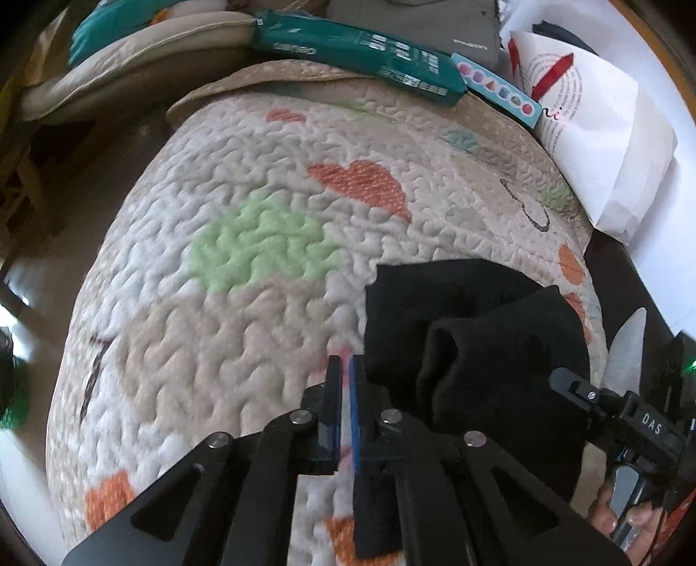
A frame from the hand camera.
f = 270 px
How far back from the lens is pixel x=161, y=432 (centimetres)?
about 9.9 centimetres
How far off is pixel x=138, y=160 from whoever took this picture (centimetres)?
about 49.0 centimetres
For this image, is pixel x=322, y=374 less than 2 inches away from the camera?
no
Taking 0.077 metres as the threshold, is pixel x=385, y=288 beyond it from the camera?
yes
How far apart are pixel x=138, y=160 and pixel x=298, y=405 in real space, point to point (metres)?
about 0.765 metres
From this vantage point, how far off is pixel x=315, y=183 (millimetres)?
about 201 millimetres
